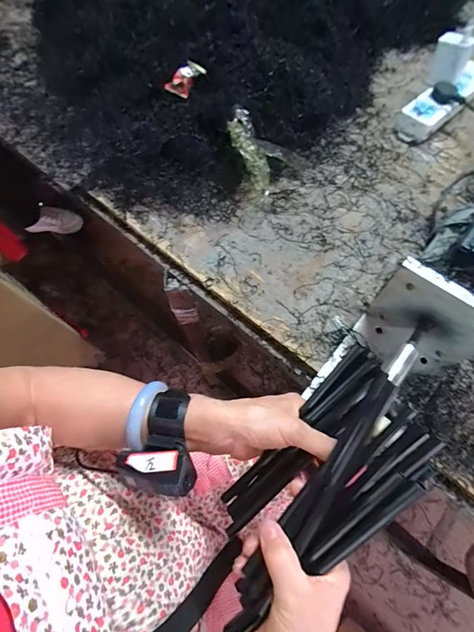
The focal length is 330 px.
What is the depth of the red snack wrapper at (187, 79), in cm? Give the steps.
Edge pixels: (197, 63), (174, 94)
Real size: about 6.0 cm
Apparent size = sqrt((197 - 174)^2 + (94 - 63)^2) = 39 px
Depth = focal length * real size / apparent size = 330 * 6.0 / 39 = 50.8 cm
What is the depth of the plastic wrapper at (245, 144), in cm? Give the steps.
Edge pixels: (233, 109), (267, 194)
Real size: about 13.4 cm
Apparent size = sqrt((267 - 233)^2 + (194 - 109)^2) = 92 px
Depth = focal length * real size / apparent size = 330 * 13.4 / 92 = 48.1 cm
